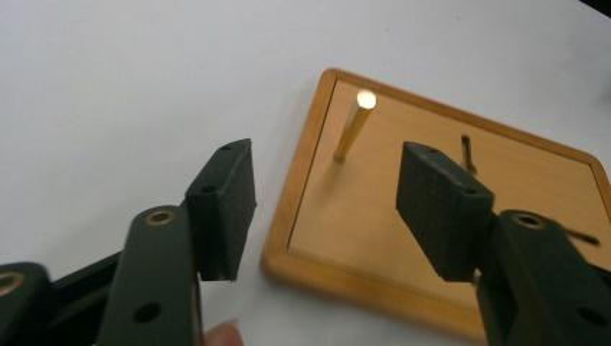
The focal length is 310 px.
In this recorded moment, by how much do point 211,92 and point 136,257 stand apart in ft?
0.44

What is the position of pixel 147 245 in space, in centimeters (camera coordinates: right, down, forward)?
(-3.3, 1.5, 6.5)

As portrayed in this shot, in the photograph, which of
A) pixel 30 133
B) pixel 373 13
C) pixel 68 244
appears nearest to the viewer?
pixel 68 244

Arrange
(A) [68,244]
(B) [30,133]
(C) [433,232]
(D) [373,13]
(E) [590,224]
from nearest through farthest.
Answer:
(C) [433,232] < (A) [68,244] < (B) [30,133] < (E) [590,224] < (D) [373,13]

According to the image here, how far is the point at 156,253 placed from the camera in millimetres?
63

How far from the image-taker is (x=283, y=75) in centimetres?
19.8

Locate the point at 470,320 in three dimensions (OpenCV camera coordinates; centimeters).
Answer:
(7.1, 6.3, 13.2)

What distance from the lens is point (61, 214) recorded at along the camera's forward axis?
0.13m

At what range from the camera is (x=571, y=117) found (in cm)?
23.4

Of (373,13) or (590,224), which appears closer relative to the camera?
(590,224)

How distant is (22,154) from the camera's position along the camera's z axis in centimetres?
13.7

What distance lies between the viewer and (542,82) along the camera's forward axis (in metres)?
0.25

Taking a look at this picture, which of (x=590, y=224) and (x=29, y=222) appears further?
(x=590, y=224)

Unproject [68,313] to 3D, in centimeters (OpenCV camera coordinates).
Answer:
(-4.6, 2.7, 6.0)

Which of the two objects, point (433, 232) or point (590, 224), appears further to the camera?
point (590, 224)

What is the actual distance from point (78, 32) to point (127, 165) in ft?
0.34

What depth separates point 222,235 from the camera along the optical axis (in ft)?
0.26

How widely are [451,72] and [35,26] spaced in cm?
27.3

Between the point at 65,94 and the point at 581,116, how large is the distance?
34.5 centimetres

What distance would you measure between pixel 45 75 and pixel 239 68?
10.2cm

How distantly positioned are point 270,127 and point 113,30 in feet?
0.39

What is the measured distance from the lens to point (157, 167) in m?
0.15

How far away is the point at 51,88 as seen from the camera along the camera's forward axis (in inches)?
6.26
